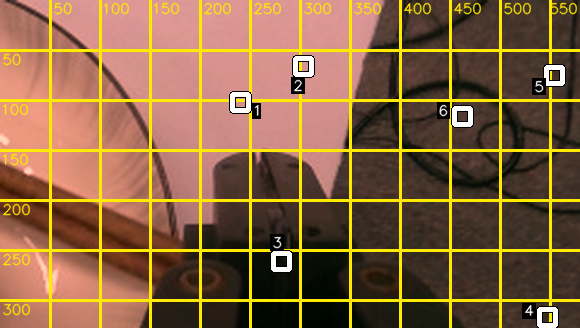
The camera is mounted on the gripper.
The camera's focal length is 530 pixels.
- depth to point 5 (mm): 943
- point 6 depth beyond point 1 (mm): 721
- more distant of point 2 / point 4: point 4
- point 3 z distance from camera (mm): 81
